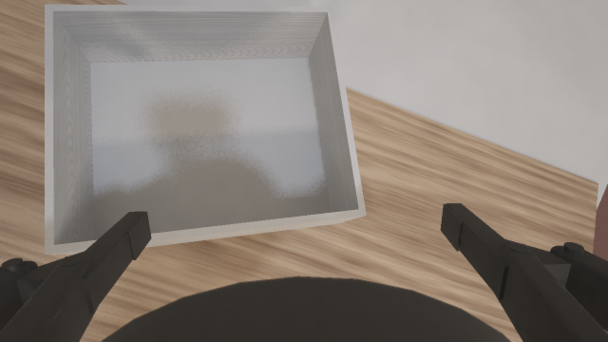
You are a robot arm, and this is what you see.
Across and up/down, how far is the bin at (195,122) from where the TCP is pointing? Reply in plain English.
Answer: Needs 0.067 meters left and 0.011 meters up to point at the bin.
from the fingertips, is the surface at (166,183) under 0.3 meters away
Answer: Yes.
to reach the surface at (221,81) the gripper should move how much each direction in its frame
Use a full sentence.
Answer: The fingertips need to go 0.051 meters left, 0.037 meters up and 0.146 meters forward.
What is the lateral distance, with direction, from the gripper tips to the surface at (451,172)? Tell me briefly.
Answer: Estimate: 0.119 meters right.
